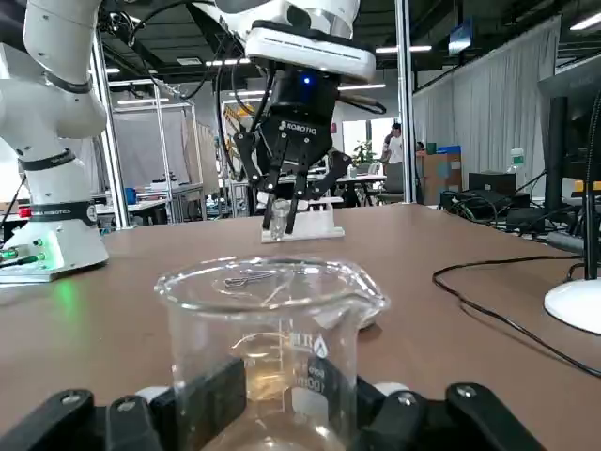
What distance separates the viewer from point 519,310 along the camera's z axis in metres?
0.440

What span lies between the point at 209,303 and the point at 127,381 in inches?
12.09

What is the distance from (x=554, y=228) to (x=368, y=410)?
95.7cm

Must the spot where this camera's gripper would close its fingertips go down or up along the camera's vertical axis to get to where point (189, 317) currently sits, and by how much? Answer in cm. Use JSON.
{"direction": "up", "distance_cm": 2.7}

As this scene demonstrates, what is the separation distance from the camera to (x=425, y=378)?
12.65 inches

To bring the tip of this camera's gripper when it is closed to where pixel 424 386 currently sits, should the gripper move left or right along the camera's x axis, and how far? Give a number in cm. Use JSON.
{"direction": "right", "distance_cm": 11.4}

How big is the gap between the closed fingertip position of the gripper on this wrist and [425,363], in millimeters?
240

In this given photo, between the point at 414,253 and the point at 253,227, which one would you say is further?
the point at 253,227

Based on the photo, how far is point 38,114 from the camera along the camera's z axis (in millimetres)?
679

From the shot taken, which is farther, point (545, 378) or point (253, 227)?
point (253, 227)

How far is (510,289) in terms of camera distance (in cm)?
50.5

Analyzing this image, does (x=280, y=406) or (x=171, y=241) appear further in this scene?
(x=171, y=241)

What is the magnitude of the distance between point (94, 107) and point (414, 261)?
741 millimetres

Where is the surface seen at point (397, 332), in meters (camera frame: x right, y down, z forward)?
(0.108, 0.119, 0.410)

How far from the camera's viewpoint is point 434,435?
0.089 metres

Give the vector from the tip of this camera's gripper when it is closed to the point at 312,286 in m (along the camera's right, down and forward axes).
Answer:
(0.013, -0.029, 0.003)

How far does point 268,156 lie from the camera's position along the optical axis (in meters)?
0.393

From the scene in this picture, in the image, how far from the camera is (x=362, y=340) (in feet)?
1.308

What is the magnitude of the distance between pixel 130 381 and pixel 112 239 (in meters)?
0.969

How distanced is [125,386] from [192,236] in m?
0.813

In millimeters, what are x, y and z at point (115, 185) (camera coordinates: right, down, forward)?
(-728, -162, 1410)

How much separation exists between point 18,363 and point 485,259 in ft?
2.294

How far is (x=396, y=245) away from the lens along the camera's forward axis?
0.800 m

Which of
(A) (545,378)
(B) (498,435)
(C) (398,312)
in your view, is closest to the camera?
(B) (498,435)

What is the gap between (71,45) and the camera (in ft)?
2.291

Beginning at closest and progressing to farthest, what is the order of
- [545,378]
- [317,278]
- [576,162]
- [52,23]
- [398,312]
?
[317,278]
[545,378]
[398,312]
[52,23]
[576,162]

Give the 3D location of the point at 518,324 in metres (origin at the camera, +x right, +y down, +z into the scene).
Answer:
(0.244, 0.109, 0.405)
